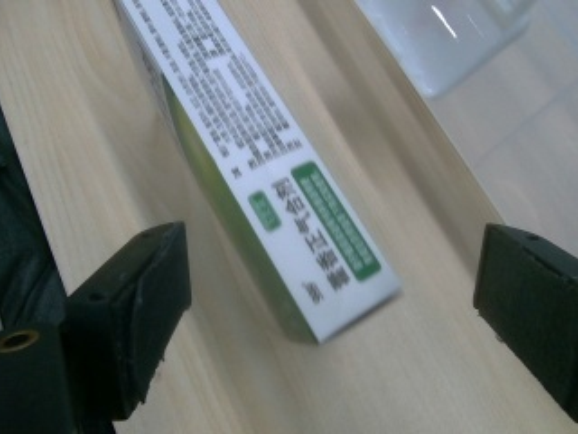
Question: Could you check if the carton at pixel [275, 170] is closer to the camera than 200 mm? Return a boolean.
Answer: True

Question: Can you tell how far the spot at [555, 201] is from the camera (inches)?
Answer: The depth is 8.9 in.

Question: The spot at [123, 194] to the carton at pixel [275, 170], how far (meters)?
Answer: Straight line: 0.123 m.

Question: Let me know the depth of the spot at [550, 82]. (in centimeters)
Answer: It's roughly 25.2 cm from the lens.

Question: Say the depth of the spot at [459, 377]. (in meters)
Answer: I'd estimate 0.190 m.

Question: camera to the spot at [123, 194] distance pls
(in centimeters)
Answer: It's 20.0 cm away.

